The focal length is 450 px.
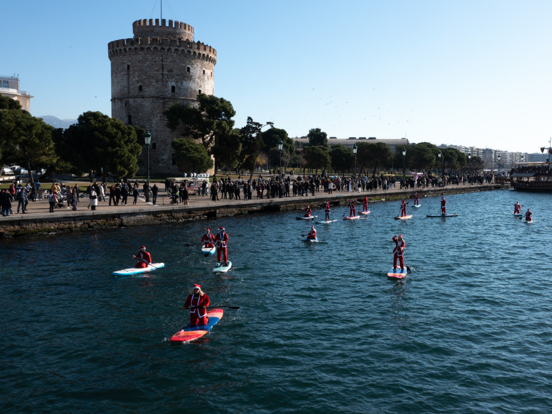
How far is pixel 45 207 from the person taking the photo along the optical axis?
106 feet

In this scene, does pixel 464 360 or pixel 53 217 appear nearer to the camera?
pixel 464 360

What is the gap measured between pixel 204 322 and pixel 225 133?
171 feet

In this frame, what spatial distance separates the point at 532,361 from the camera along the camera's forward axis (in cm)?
1213

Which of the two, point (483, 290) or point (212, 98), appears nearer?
point (483, 290)

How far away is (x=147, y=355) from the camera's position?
12.2 m

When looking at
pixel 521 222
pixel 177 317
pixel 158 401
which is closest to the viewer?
pixel 158 401

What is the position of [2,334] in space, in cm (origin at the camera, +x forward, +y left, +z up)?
(1342, 804, -376)

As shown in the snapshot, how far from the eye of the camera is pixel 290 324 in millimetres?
14543

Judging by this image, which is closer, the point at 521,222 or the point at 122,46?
the point at 521,222

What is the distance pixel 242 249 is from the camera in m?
25.2

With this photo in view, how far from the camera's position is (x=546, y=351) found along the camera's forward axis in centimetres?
1280

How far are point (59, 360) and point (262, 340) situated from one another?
5466 millimetres

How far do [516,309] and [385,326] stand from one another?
5.55 m

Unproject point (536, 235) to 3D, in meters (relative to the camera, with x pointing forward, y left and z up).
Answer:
(32.25, -18.70, -2.02)

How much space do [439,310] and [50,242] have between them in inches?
828

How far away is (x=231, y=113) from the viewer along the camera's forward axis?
215ft

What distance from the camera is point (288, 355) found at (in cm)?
1236

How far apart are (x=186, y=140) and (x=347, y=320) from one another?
5002cm

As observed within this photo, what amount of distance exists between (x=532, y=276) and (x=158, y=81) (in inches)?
2269

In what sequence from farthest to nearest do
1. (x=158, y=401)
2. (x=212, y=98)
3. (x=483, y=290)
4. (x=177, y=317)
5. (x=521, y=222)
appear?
1. (x=212, y=98)
2. (x=521, y=222)
3. (x=483, y=290)
4. (x=177, y=317)
5. (x=158, y=401)

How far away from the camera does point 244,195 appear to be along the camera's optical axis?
1635 inches

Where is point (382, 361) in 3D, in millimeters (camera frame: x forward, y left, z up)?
(12046, -2833, -4124)
